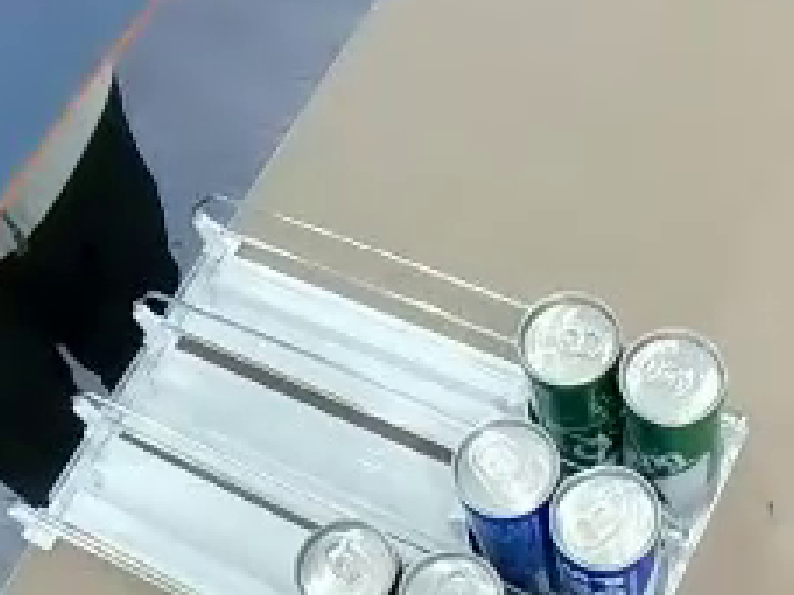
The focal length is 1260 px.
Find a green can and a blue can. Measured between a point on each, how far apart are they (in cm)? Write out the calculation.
Green can: at (571, 337), depth ≈ 61.0 cm
Blue can: at (508, 460), depth ≈ 59.0 cm
Difference across the image ≈ 6.8 cm
Depth difference = 61.0 − 59.0 = 2.0 cm
Straight-line distance = √(difference across the image² + depth difference²) = √(6.8² + 2.0²) = 7.1 cm
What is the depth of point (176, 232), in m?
2.017
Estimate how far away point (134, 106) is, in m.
2.146
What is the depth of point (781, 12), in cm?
83.9
